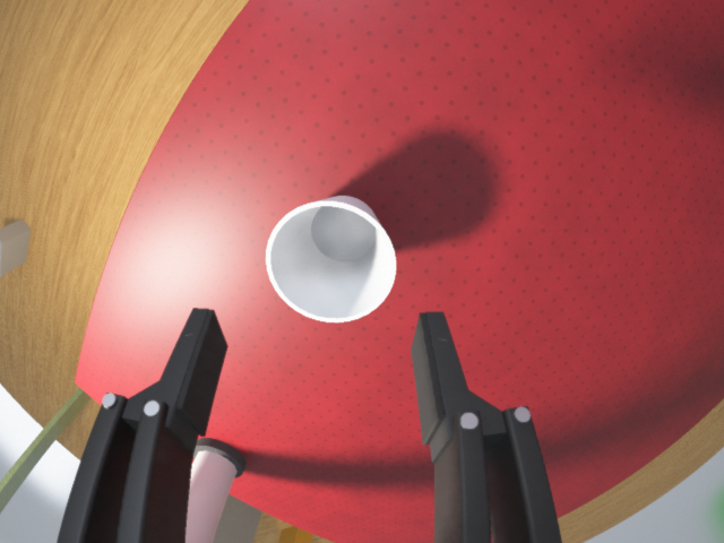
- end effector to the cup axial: 17.0 centimetres
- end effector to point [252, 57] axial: 23.1 centimetres
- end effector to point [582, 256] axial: 15.3 centimetres
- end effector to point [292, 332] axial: 15.5 centimetres
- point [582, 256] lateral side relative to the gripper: Right
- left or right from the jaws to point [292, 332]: Left
